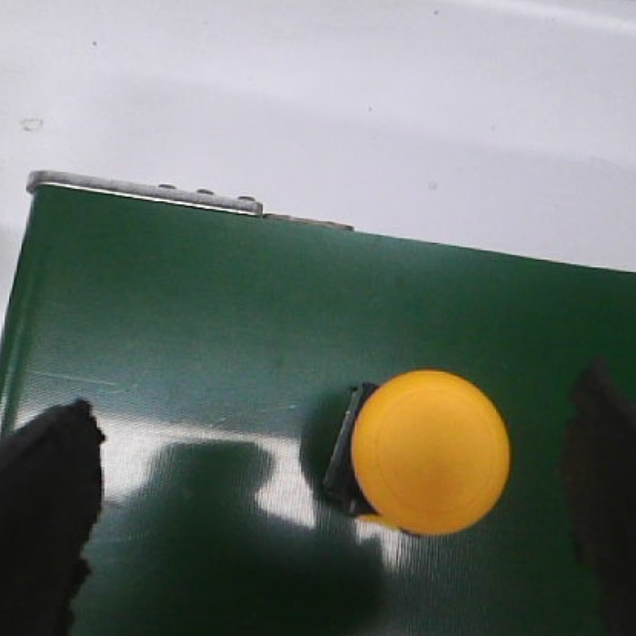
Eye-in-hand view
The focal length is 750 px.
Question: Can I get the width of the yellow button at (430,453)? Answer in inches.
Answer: 1.4

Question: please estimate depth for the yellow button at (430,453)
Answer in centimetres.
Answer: 16.7

